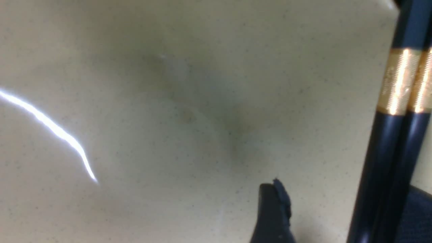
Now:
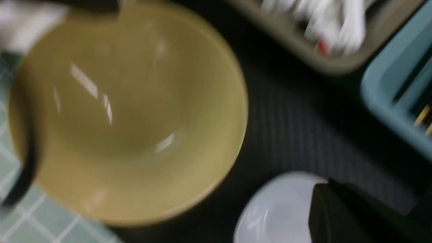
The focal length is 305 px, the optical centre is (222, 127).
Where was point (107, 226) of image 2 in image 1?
out of view
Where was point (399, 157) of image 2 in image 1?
out of view
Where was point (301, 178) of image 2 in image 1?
out of view
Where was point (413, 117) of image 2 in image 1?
out of view
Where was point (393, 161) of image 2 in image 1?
out of view
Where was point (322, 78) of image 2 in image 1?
out of view
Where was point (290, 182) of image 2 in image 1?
out of view
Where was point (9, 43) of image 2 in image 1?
out of view
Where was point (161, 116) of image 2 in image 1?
[182, 164]
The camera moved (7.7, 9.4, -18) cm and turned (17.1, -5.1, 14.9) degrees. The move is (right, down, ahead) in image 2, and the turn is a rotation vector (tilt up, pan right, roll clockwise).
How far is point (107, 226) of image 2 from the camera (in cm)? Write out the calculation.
Match in image 1: out of view, so can't triangulate
Depth ≈ 35.7 cm
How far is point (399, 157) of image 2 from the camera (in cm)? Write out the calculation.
Match in image 1: out of view, so can't triangulate
Depth ≈ 34.5 cm
